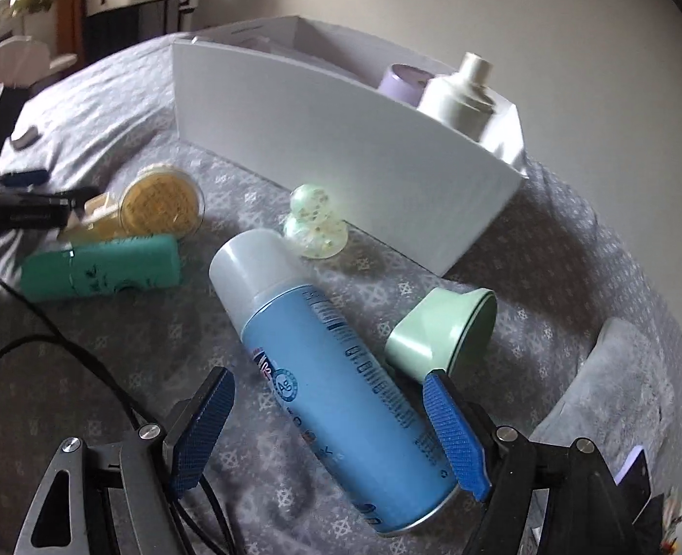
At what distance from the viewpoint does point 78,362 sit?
5.17 inches

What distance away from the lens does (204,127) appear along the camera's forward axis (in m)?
0.222

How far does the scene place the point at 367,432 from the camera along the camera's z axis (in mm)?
124

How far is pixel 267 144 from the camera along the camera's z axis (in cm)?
21.2

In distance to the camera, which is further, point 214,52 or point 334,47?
point 334,47

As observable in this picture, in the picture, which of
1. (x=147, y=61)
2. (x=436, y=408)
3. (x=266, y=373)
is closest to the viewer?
(x=436, y=408)

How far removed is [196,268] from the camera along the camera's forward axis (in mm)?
190

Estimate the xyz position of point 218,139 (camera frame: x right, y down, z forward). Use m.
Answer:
(-0.106, -0.122, 0.228)

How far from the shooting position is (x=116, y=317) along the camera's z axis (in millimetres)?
157

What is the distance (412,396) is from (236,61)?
10.16 inches

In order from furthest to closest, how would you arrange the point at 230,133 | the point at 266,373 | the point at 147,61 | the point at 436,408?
the point at 147,61 → the point at 230,133 → the point at 266,373 → the point at 436,408

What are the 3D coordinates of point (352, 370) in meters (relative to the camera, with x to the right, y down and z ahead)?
(0.006, 0.044, 0.140)

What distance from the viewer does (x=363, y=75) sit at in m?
0.312

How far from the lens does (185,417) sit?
72mm

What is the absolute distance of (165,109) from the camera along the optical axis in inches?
10.80

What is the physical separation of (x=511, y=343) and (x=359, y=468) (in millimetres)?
176

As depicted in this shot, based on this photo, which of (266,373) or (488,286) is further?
(488,286)

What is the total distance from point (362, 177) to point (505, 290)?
17.1 centimetres

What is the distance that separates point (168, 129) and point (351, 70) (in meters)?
0.229

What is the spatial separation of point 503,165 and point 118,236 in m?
0.255

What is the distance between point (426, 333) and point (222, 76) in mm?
227

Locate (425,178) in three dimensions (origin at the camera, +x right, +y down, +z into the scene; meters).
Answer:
(0.054, -0.062, 0.178)
